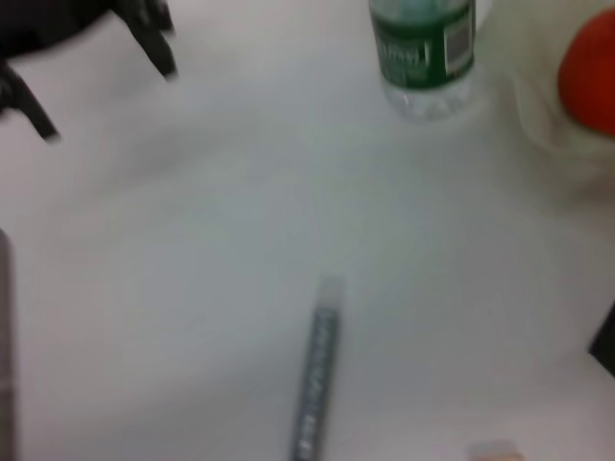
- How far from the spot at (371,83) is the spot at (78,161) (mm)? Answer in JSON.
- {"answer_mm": 224}
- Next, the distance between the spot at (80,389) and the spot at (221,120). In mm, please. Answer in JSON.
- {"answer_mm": 206}
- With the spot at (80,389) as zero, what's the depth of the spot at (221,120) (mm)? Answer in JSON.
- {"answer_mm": 92}
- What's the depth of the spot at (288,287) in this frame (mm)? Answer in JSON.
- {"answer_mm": 341}
